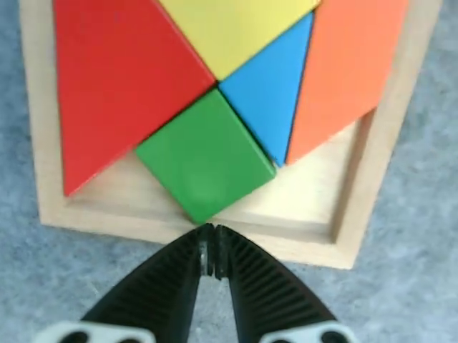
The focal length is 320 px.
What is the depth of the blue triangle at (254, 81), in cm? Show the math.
True span ~ 2.2 cm
Edges: (229, 76), (298, 90)
Span in pixels = sqrt((298 - 229)**2 + (90 - 76)**2) = 70 px
Depth = focal length * true span / span in pixels = 320 * 2.2 / 70 = 10.1 cm
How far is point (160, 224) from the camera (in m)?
0.122
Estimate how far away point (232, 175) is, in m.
0.110
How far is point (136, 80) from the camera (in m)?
0.100
